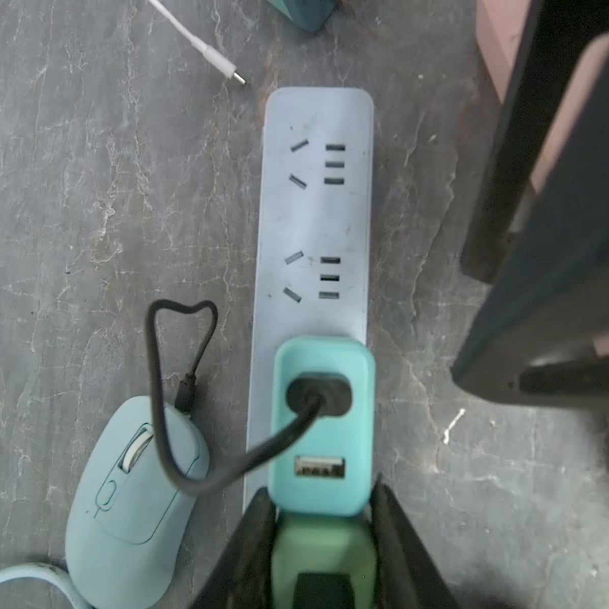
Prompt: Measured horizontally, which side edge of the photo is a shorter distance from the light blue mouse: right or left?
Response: Left.

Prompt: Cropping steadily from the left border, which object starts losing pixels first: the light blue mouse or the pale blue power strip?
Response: The light blue mouse.

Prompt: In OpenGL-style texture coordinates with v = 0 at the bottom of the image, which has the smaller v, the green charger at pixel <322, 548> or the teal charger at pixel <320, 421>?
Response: The green charger.

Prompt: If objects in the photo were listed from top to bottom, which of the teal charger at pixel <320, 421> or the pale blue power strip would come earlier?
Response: The pale blue power strip.

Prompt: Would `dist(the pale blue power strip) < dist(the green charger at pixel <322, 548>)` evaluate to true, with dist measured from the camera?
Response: No.

